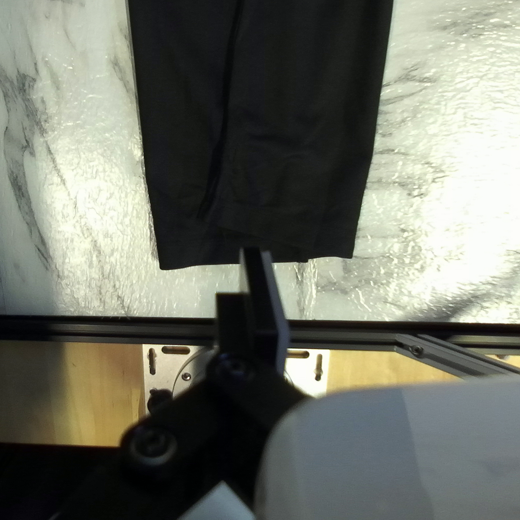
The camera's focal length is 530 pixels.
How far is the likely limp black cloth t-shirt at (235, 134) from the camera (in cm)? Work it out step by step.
Real size ≈ 19.6 cm
Endpoints: (142, 134), (374, 134)
Size in the image = 374 - 142 = 232 px
Distance from the camera = focal length * real size / size in the image = 530 * 19.6 / 232 = 44.8 cm
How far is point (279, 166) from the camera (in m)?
0.457
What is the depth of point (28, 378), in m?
0.568
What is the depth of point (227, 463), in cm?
10.9
